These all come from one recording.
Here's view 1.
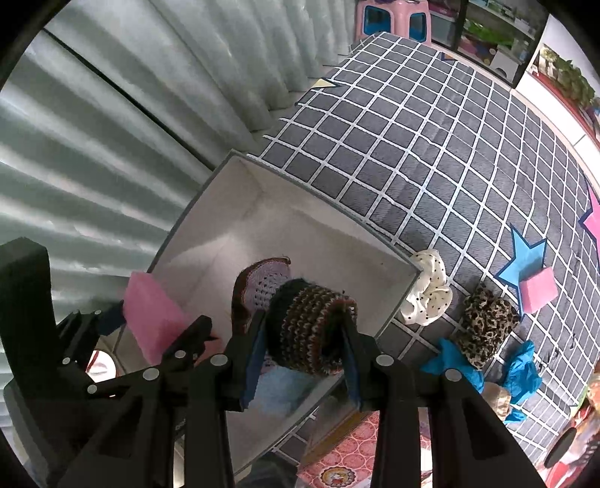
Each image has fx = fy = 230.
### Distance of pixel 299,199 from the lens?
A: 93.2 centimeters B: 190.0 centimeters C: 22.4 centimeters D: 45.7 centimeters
C: 22.4 centimeters

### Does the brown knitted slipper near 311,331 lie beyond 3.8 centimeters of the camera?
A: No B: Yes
B: Yes

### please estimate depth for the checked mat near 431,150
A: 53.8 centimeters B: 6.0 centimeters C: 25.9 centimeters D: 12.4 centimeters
C: 25.9 centimeters

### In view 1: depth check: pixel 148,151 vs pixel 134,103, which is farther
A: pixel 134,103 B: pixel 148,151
B: pixel 148,151

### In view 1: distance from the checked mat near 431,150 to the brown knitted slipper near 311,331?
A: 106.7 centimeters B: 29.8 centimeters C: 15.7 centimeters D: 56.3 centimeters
B: 29.8 centimeters

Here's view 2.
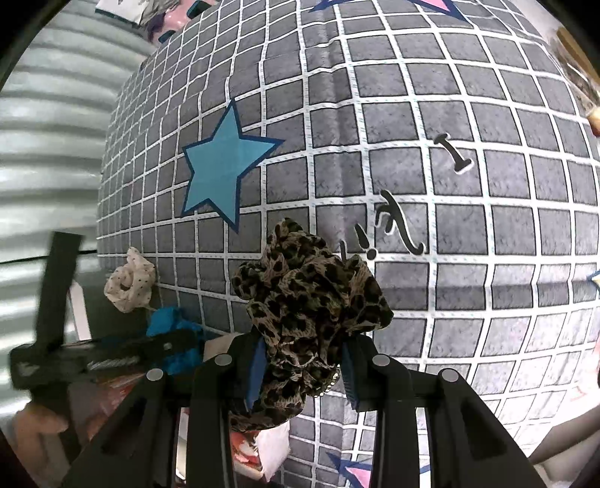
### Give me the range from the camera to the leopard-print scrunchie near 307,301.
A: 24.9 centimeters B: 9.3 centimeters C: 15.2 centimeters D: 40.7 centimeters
B: 9.3 centimeters

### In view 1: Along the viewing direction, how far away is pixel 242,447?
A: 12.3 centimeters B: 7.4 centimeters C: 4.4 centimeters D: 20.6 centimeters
D: 20.6 centimeters

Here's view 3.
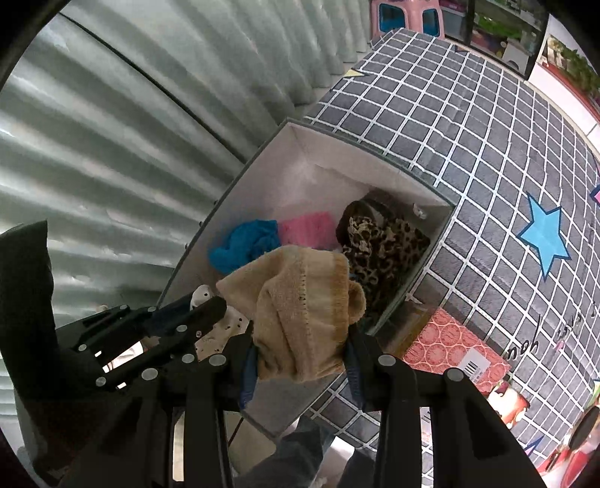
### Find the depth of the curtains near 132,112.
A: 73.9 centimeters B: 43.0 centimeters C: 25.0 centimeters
B: 43.0 centimeters

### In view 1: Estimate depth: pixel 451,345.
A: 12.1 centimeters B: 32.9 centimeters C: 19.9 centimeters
C: 19.9 centimeters

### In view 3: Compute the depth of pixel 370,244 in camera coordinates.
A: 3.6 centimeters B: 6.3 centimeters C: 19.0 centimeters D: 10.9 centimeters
C: 19.0 centimeters

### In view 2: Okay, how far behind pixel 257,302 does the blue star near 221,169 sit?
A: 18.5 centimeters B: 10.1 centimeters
B: 10.1 centimeters

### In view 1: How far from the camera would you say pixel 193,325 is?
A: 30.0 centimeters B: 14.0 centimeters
B: 14.0 centimeters

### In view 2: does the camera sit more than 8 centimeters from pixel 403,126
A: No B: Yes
B: Yes

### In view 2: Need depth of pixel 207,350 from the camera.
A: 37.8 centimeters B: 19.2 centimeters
B: 19.2 centimeters

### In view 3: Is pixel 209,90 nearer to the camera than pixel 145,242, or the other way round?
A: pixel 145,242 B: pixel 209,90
B: pixel 209,90

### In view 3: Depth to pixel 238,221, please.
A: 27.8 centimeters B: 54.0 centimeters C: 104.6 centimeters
A: 27.8 centimeters

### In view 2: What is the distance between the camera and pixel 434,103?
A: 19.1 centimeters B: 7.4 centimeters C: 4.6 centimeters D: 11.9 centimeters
D: 11.9 centimeters

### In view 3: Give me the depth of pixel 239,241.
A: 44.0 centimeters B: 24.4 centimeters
B: 24.4 centimeters

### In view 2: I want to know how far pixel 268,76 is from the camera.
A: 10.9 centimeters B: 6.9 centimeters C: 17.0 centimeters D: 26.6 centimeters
C: 17.0 centimeters

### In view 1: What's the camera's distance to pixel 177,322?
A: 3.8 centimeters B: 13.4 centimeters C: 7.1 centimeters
B: 13.4 centimeters

